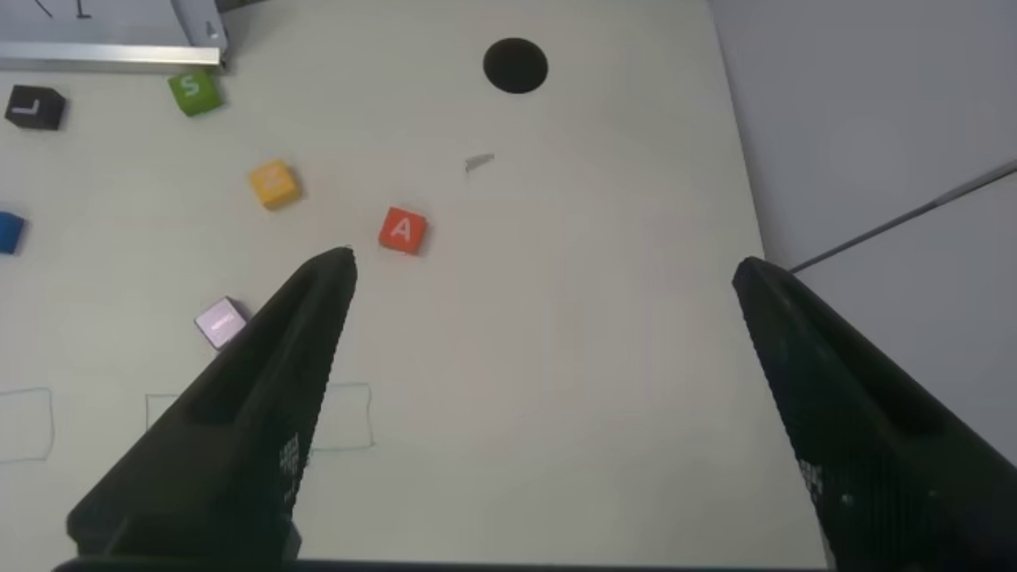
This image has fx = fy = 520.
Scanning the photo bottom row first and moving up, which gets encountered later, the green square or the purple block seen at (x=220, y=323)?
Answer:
the green square
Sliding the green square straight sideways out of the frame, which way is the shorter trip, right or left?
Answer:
left
